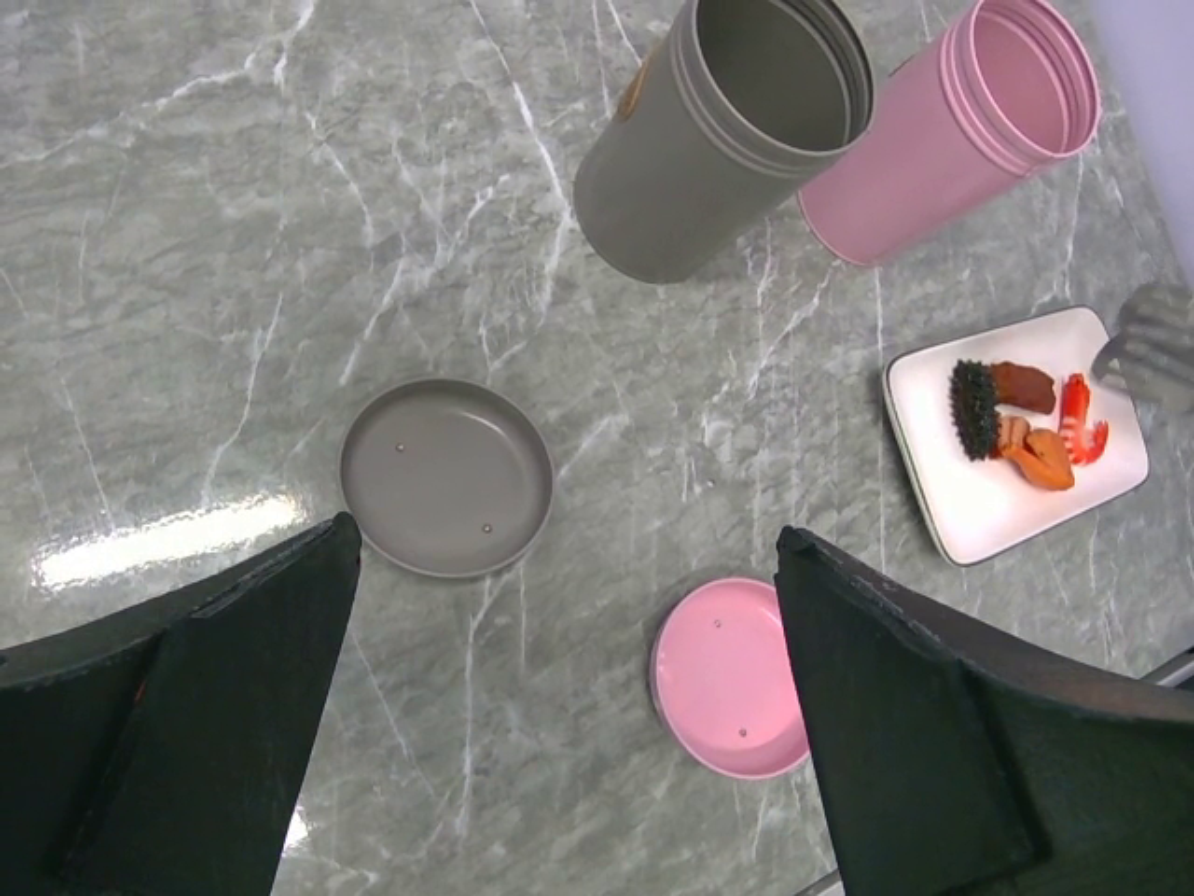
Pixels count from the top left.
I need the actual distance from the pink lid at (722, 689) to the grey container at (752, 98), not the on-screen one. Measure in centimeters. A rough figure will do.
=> 35 cm
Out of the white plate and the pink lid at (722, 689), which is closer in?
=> the pink lid
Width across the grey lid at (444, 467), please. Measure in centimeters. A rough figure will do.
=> 11 cm
